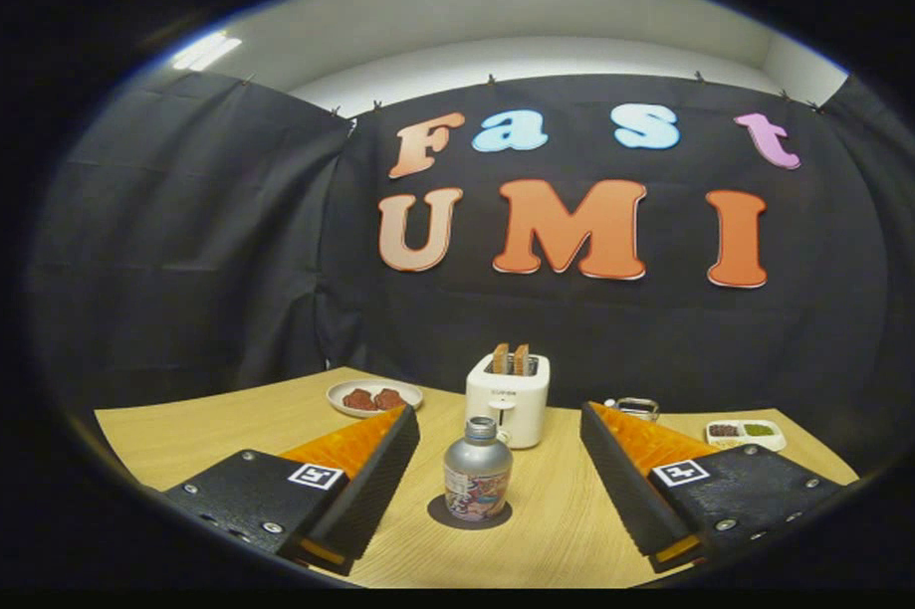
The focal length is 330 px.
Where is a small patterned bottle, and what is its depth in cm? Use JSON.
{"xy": [478, 457], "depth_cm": 28.9}
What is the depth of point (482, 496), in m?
0.29
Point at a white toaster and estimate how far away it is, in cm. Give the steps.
Pixel: (505, 395)
Opposite edges: (465, 392), (545, 404)
Apparent size = sqrt((545 - 465)^2 + (404 - 392)^2) = 81 px
Actual size ≈ 13.5 cm
Distance = focal length * actual size / apparent size = 330 * 13.5 / 81 = 55.0 cm
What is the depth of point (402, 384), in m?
0.80
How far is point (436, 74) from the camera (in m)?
1.16
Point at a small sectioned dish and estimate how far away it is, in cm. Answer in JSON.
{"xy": [731, 432], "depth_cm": 47.8}
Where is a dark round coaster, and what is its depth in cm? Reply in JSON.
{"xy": [438, 511], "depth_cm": 32.2}
